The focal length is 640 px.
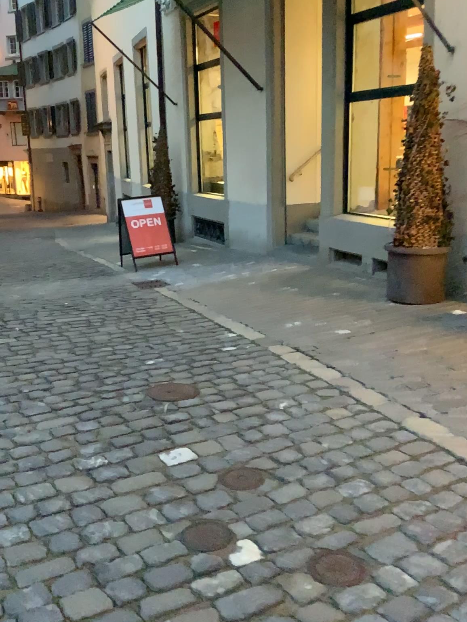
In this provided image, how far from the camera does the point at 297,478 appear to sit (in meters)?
2.78

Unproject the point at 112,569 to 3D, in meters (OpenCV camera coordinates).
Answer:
(-0.40, 0.85, 2.19)

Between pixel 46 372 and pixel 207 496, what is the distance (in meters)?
1.90

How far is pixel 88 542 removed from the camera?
2.34 meters

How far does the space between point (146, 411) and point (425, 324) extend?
2.45 metres

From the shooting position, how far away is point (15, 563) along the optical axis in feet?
7.32

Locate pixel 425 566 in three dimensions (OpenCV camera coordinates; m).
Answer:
(0.64, 0.85, 2.18)

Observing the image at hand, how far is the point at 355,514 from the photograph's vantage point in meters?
2.50

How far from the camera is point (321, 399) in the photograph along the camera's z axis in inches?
144

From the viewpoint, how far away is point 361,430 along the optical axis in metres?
3.23

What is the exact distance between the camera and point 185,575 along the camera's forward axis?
2.15m

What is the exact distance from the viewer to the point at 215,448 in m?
3.08

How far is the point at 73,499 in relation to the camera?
2.62 metres

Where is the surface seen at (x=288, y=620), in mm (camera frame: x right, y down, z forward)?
(163, 909, 1936)
